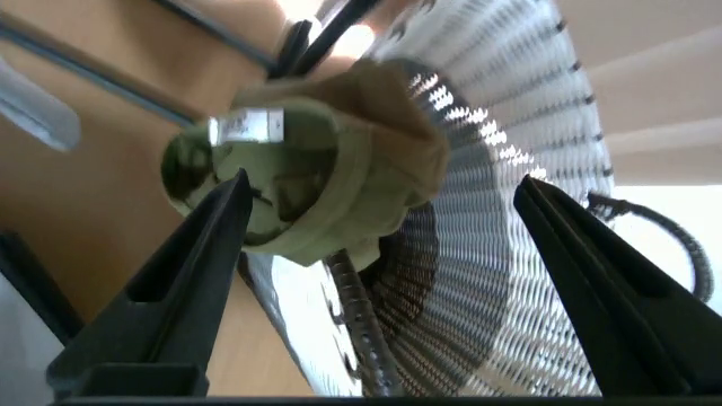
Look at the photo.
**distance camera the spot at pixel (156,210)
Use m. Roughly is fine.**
About 0.55 m.

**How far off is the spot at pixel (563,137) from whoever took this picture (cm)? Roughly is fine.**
About 40 cm.

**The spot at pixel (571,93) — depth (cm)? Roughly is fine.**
About 36 cm.

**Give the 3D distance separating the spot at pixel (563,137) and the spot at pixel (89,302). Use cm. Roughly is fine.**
About 66 cm.

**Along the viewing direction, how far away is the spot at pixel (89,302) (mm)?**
About 524 mm.

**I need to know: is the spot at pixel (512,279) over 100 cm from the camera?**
No.

